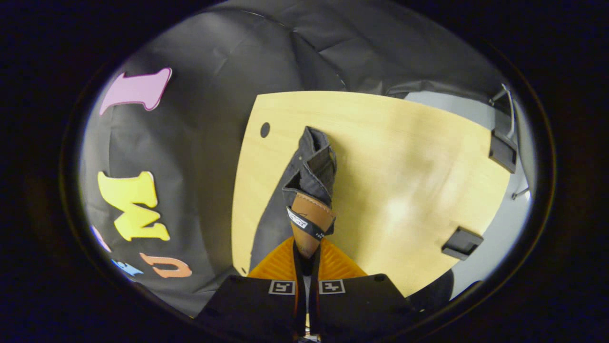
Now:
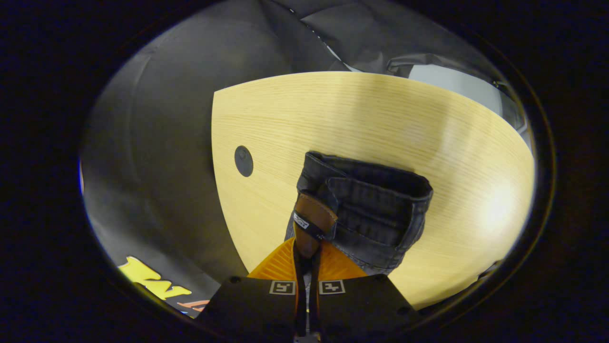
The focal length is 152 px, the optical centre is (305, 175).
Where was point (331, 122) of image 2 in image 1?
[304, 109]
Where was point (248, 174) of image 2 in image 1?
[264, 137]
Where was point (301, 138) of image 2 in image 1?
[292, 116]
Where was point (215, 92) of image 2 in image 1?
[258, 95]
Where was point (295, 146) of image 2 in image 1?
[289, 120]
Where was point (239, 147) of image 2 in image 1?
[265, 123]
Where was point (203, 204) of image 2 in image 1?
[227, 157]
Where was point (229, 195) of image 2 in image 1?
[247, 153]
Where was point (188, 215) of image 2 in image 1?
[214, 160]
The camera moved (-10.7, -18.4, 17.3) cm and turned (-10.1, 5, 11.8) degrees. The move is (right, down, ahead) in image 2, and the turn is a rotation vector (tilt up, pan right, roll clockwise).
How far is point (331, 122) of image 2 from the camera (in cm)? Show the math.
Match in image 1: (304, 109)
Lens distortion: too large to triangulate
Depth ≈ 15.0 cm
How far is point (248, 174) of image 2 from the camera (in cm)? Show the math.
Match in image 1: (264, 137)
Lens distortion: too large to triangulate
Depth ≈ 25.4 cm
